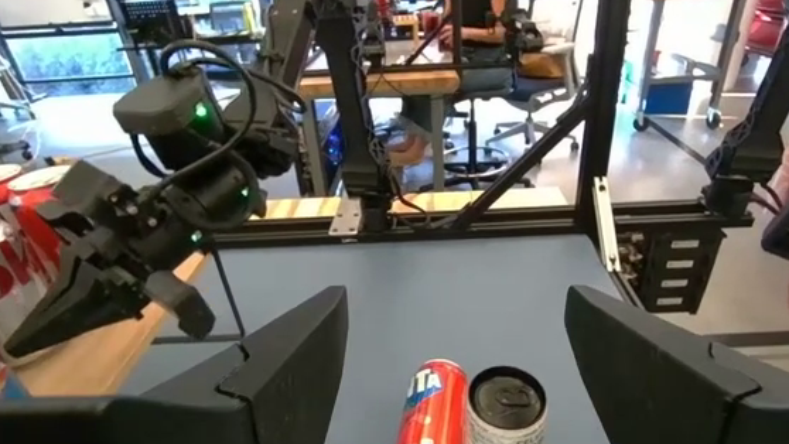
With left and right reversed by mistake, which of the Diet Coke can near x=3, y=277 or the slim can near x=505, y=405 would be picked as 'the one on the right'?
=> The Diet Coke can
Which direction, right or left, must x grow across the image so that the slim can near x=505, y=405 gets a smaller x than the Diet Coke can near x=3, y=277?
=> Left
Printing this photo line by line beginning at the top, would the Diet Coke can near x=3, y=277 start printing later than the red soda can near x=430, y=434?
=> No
